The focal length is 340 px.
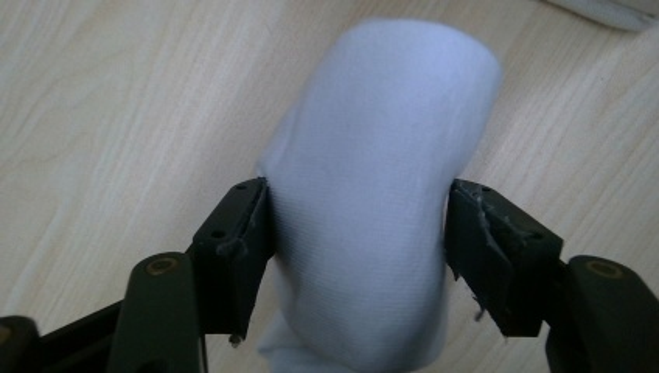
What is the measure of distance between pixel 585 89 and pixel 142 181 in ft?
0.565

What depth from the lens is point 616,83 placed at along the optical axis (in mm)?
120

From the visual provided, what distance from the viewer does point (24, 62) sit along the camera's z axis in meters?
0.139

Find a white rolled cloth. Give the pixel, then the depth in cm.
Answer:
[373,226], 8.6 cm

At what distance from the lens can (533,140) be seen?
12.3cm

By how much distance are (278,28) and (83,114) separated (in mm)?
88

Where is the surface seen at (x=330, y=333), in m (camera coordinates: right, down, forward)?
(0.000, 0.040, 0.091)

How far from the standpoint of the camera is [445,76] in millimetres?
86

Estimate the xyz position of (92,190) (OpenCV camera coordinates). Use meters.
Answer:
(-0.098, 0.001, 0.138)

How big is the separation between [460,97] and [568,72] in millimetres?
64

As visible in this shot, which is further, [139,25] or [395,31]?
[139,25]

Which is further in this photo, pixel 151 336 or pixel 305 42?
pixel 305 42

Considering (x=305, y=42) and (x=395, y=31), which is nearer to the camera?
(x=395, y=31)

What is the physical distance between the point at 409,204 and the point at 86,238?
0.134 metres

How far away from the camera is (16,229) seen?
0.465 ft

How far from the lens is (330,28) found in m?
0.128

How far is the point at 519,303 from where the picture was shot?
7.0 cm

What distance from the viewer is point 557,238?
0.224ft
